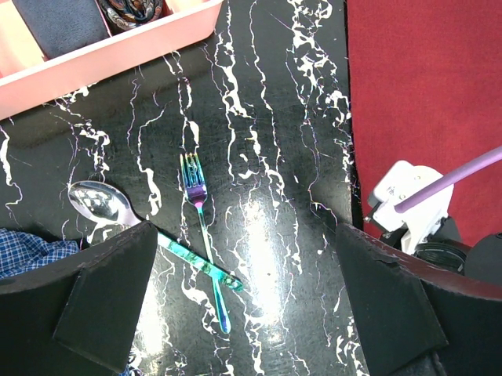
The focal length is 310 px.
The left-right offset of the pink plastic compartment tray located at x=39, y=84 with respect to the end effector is 190 mm to the left.
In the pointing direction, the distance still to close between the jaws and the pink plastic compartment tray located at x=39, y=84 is 166 mm.
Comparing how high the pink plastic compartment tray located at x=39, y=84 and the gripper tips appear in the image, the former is higher.
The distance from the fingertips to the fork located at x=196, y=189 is 209 mm.
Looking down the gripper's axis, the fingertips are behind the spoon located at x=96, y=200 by 108 mm.
